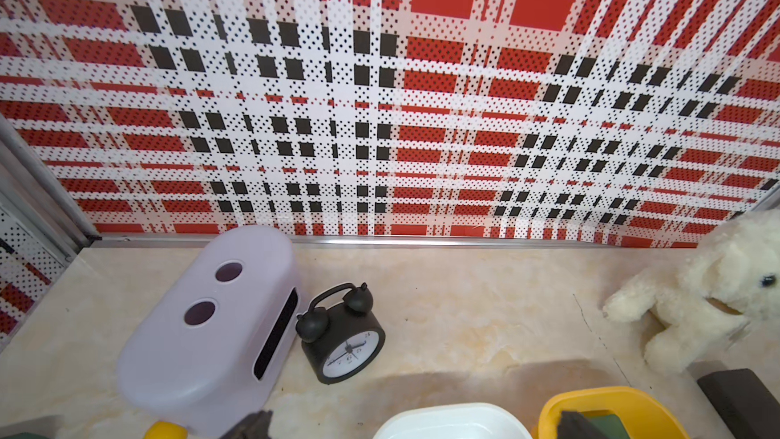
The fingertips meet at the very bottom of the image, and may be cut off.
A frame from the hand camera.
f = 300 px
hmm, the black alarm clock... left of my hand or right? left
if the hand moves 8 cm straight ahead, does it still fall short of the black alarm clock yes
